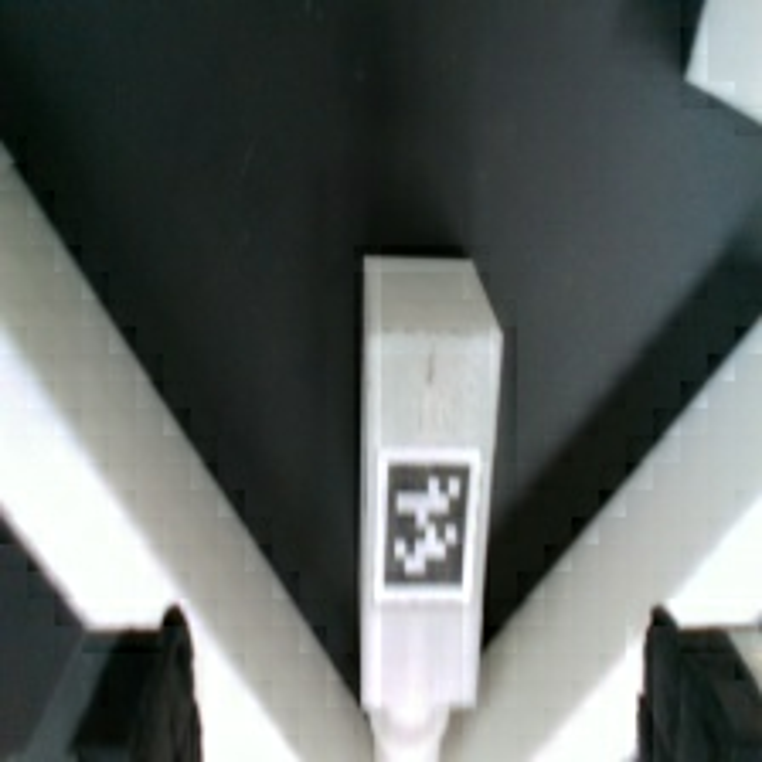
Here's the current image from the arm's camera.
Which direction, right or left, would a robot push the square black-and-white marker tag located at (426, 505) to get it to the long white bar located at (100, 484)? left
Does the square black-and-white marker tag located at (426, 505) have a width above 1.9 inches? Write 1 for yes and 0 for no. 0
